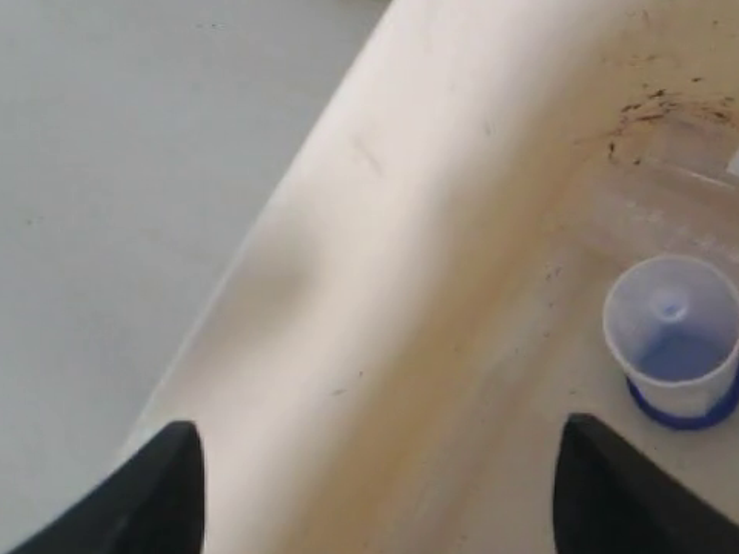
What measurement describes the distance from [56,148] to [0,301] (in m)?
0.086

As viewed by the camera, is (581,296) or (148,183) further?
(148,183)

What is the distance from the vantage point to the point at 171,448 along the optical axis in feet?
0.336

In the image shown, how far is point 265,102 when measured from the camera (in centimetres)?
36.3

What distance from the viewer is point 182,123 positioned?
38.0 centimetres

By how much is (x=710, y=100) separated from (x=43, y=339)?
1.028 feet

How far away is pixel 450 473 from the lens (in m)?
0.279

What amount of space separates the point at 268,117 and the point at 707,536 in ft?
1.006

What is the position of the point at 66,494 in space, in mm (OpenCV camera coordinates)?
(-135, 98, 345)

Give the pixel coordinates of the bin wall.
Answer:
[400, 241]

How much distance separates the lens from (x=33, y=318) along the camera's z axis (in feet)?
1.253

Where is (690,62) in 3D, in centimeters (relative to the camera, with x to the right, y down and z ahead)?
(10.7, -7.2, 25.3)

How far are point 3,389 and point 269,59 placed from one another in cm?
20.7

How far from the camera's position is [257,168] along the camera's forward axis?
1.161 feet

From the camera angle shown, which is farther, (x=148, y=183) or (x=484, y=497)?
(x=148, y=183)

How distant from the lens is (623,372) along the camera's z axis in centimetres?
26.5

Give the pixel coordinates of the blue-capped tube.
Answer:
[676,336]

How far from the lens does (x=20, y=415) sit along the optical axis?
36.8 centimetres

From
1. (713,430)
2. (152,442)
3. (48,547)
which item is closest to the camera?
(48,547)
